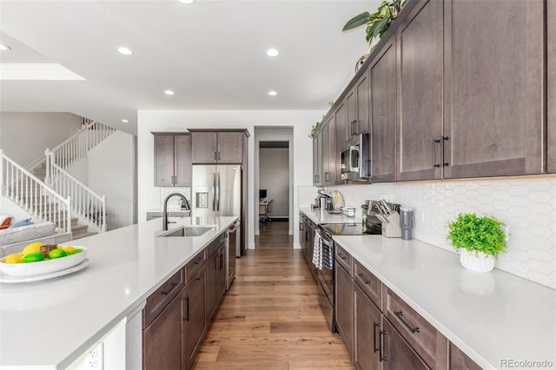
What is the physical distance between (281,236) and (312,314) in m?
4.23

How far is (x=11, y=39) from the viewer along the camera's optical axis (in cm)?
324

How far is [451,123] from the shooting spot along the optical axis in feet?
3.79

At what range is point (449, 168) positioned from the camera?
1.17 metres

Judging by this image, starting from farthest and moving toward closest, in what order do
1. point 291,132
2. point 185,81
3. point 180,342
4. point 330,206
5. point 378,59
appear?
point 291,132 → point 330,206 → point 185,81 → point 378,59 → point 180,342

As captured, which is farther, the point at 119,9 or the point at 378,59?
the point at 119,9

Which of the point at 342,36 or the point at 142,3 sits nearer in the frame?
the point at 142,3

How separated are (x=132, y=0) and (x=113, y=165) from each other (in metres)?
7.19

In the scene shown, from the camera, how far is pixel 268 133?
7.43 meters

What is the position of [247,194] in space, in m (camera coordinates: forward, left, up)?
(5.25, 0.64, -0.19)

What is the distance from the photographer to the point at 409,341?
1.04 metres

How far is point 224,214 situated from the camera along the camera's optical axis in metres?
4.82

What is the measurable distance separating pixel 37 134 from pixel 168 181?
5.29m

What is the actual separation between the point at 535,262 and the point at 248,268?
3614 millimetres

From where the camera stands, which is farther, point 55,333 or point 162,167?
point 162,167

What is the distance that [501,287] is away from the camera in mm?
1061

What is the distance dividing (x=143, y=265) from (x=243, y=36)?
8.23 feet

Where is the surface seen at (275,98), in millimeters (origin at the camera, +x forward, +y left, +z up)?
(4773, 41, 1620)

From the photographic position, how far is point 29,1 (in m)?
2.25

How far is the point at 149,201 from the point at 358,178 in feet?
15.5

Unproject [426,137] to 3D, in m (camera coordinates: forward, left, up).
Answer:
(1.35, -0.79, 0.25)

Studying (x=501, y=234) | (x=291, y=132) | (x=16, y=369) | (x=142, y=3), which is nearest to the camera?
(x=16, y=369)

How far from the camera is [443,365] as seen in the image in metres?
0.83
